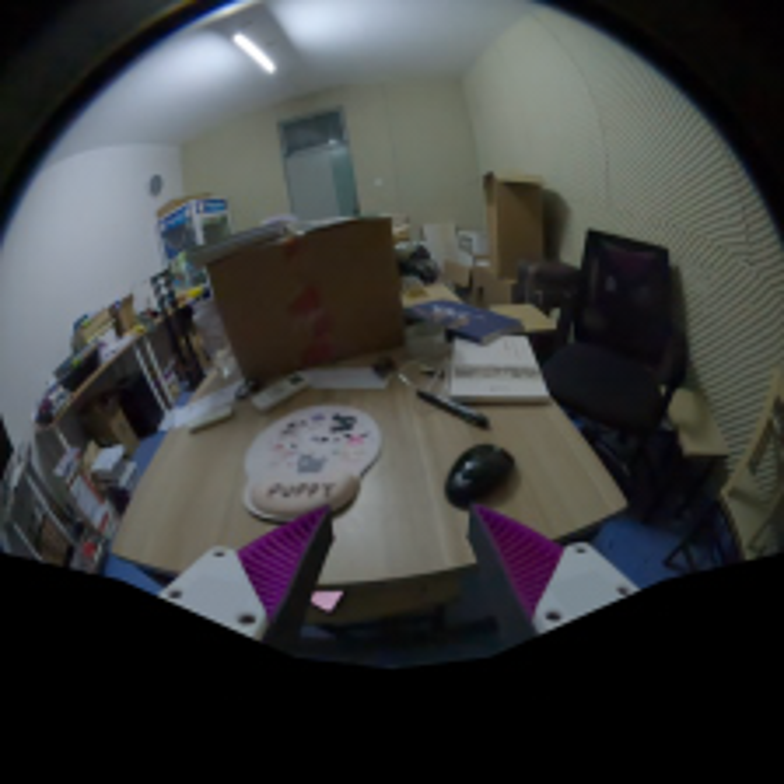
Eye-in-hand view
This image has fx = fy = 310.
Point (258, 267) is 26 centimeters above the tabletop.
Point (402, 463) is 0 centimeters above the tabletop.
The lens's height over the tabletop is 31 centimeters.
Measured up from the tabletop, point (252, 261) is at 28 centimeters.
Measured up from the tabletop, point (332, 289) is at 17 centimeters.
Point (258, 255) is 29 centimeters above the tabletop.
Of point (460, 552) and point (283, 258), point (460, 552) is lower.
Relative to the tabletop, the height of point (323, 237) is 29 centimeters.
